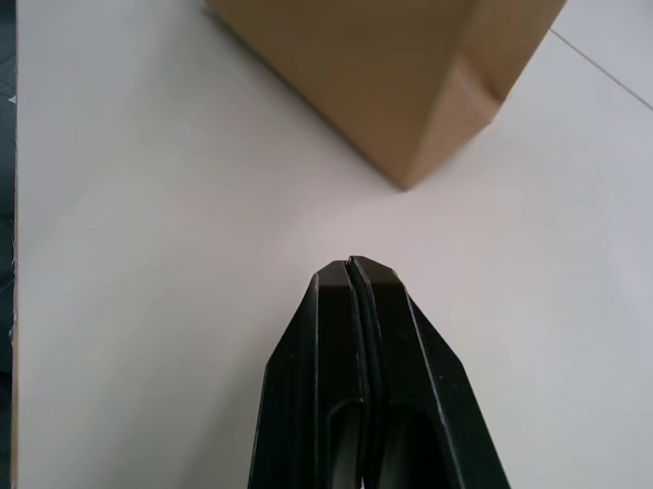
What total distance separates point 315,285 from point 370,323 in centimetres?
1.4

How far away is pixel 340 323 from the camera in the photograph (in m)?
0.07

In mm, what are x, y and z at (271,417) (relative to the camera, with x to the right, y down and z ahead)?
(-7, 25, 57)

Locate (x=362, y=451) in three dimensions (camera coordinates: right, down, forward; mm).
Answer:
(7, 32, 61)

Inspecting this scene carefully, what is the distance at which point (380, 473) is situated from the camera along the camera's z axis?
6.1cm

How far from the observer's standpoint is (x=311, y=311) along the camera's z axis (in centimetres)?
6.9

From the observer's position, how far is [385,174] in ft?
0.59

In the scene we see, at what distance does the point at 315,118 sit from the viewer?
192 millimetres

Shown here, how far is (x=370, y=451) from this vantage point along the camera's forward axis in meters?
0.06

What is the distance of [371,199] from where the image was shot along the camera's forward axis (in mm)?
171

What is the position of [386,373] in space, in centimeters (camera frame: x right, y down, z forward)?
(1.0, 1.9, 5.9)

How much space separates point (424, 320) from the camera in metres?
0.07

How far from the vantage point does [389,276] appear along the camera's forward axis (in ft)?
0.26
